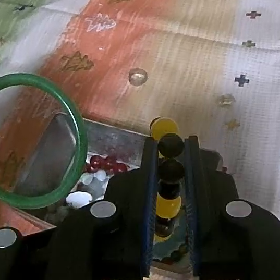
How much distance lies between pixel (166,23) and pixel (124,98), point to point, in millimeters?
123 mm.
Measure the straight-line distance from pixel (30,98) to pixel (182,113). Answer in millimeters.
166 mm.
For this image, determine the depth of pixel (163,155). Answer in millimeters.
120 mm.
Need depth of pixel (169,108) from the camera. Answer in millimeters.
328 mm.
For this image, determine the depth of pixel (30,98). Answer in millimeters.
343 mm.
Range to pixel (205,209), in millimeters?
83 mm.
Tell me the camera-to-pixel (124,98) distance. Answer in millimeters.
338 mm.
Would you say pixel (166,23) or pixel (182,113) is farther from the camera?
Pixel (166,23).
